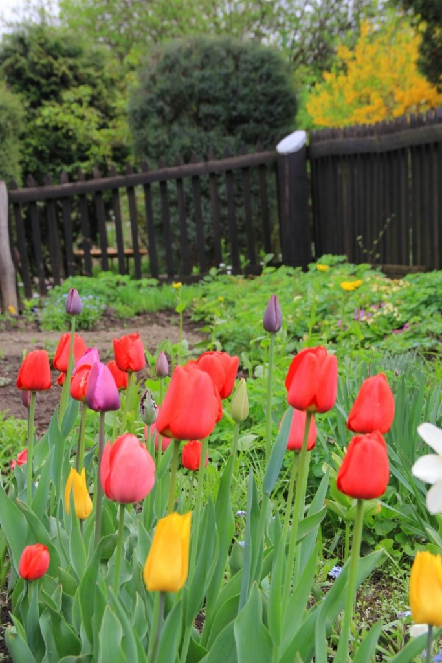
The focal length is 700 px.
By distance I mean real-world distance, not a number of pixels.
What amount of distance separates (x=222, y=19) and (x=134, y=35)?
87.4 inches

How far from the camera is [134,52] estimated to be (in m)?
15.9

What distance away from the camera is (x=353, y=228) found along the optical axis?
7188 millimetres

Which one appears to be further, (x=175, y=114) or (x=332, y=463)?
(x=175, y=114)

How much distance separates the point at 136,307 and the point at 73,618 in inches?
200

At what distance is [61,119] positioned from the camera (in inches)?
425

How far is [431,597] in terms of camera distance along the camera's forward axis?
820 millimetres

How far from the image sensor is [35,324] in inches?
237

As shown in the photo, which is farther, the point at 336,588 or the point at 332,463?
the point at 332,463

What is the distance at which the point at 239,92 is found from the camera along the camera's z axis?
8.68 meters

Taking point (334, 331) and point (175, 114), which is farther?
point (175, 114)

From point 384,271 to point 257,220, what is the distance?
2284mm

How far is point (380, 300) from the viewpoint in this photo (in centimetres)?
475

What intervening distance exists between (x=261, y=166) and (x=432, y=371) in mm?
5032

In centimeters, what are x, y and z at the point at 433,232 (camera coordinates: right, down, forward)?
(184, -86, 603)

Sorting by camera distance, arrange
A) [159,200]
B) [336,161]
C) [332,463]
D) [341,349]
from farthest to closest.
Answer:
1. [159,200]
2. [336,161]
3. [341,349]
4. [332,463]

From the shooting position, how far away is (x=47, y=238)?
1053 cm

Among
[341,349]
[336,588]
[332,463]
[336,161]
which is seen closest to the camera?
[336,588]

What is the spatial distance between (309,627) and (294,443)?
0.93ft

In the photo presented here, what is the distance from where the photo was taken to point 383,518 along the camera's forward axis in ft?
6.70

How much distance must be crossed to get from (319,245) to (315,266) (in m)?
2.05

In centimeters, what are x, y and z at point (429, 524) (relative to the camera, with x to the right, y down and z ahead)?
(59, 55, 198)

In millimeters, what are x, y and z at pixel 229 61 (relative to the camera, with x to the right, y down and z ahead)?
(106, -3382, 8750)
